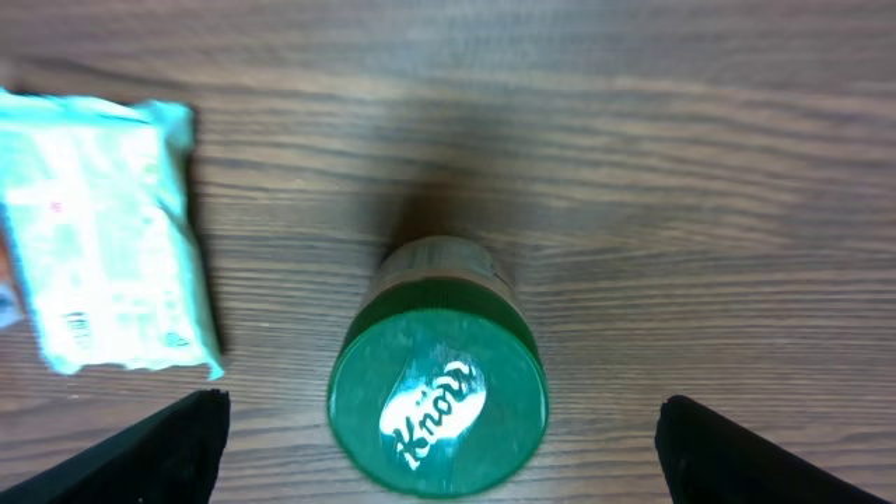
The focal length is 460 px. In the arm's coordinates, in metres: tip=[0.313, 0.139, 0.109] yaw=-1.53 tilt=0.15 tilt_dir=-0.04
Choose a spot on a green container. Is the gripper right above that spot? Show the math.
Green container: pixel (440, 385)
Going straight down, the gripper lands at: (442, 352)
Offset right in the image ≈ -0.001 m
Offset up in the image ≈ -0.010 m
Image right, in the arm's axes = (cos(yaw), sin(yaw)) = (cos(-1.53), sin(-1.53)) = (0.041, -0.999)
Image up, in the arm's axes = (-sin(yaw), cos(yaw)) = (0.999, 0.041)
Move = offset right × image right + offset up × image up = -0.001 × (0.041, -0.999) + (-0.010) × (0.999, 0.041) = (-0.010, 0.001) m
New position = tip + move = (0.313, 0.139) + (-0.010, 0.001) = (0.303, 0.140) m
Length of the move = √((-0.010)² + 0.001²) = 0.010 m
Lined up (within 0.02 m)? 0.010 < 0.02, so yes
